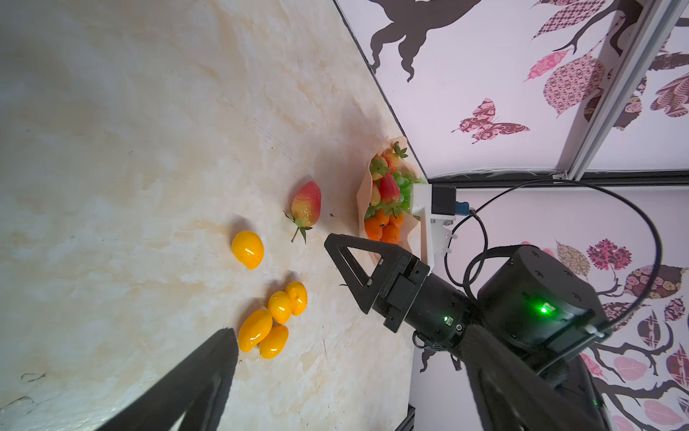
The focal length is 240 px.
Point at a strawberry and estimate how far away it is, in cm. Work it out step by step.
Position in the image: (305, 216)
Opposite edges: (291, 205), (318, 219)
Size in the image = sqrt((318 - 291)^2 + (219 - 205)^2) = 30 px
Physical size ≈ 3.9 cm
Distance from the camera = focal length * physical size / size in the image = 240 * 3.9 / 30 = 31.2 cm
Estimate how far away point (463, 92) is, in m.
0.574
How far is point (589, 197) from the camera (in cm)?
74.9
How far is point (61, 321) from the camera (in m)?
0.143
